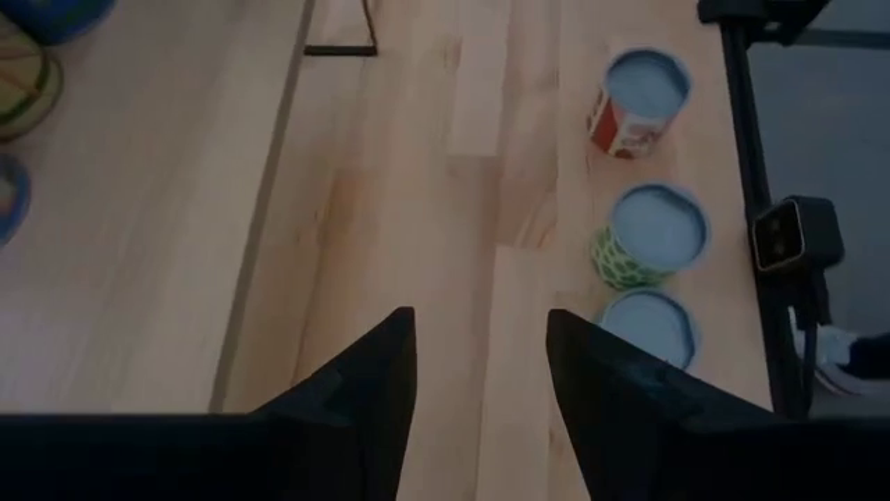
The small grey-topped metal can at column 644, row 317 sits 8.9in from the gripper's fingertips.
Counting only the direction the gripper points, the green-dotted can at column 650, row 244 is ahead of the jaw tips by 7.2in.
To grasp the green-dotted can at column 650, row 244, the jaws have to slide right.
